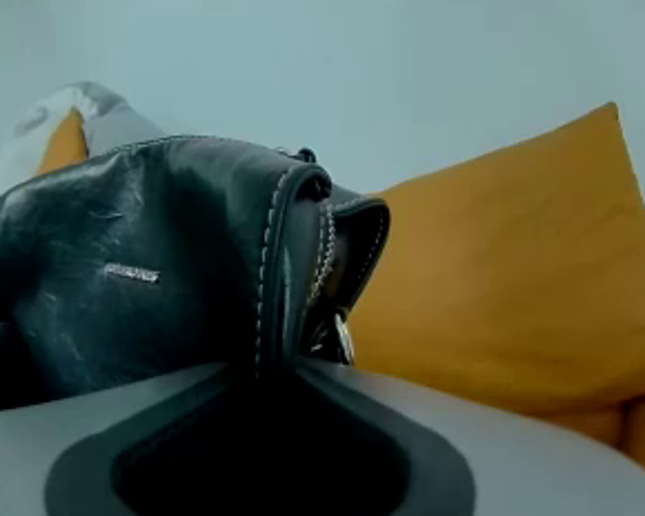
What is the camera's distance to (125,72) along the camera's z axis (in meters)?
0.784

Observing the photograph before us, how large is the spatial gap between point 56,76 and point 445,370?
160.6cm

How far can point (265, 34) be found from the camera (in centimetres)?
56.9

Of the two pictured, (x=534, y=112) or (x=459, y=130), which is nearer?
(x=534, y=112)

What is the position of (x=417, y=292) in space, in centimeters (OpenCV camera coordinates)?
(13.6, 5.1, 49.1)

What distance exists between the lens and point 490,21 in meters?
0.407

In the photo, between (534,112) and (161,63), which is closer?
(534,112)

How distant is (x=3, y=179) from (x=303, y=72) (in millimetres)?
968

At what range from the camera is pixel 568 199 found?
39.1 cm

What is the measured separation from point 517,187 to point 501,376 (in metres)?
0.246

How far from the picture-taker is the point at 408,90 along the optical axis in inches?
20.30

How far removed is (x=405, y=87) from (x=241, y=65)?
35.8cm

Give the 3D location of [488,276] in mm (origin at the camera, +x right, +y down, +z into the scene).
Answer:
(218, 29, 435)

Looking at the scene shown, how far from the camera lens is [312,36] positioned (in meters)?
0.536

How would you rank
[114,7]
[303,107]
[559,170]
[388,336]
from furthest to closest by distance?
[114,7] > [303,107] > [388,336] > [559,170]

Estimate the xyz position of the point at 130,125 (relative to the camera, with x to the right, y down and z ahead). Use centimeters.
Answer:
(-41.3, -27.6, 60.9)

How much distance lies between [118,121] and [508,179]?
747 mm

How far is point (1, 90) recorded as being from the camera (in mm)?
1003

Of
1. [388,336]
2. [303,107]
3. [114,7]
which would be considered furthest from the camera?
[114,7]

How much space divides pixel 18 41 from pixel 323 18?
1687 millimetres

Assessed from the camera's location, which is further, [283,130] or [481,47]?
[283,130]

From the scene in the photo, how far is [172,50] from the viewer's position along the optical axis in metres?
0.681

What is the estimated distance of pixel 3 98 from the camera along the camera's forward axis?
1.018 m
